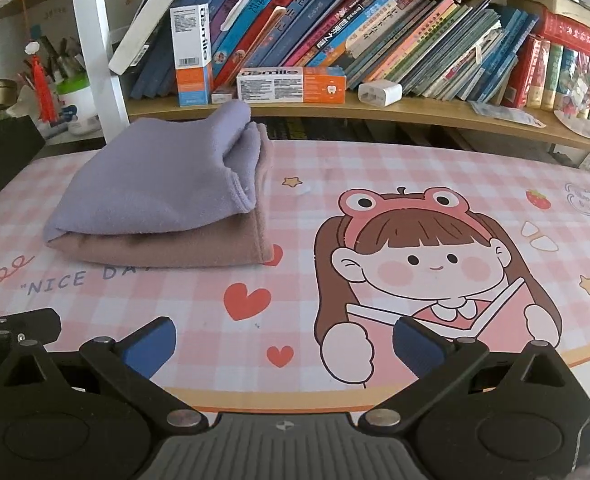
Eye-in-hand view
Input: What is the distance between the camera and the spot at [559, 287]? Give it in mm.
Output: 234 mm
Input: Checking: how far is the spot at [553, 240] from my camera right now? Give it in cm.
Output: 28.0 cm
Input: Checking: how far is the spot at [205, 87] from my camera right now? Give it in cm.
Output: 41.5 cm
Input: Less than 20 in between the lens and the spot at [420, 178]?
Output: yes
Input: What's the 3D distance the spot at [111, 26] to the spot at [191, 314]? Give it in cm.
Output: 44.8 cm
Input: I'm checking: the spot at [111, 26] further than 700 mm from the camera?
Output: no
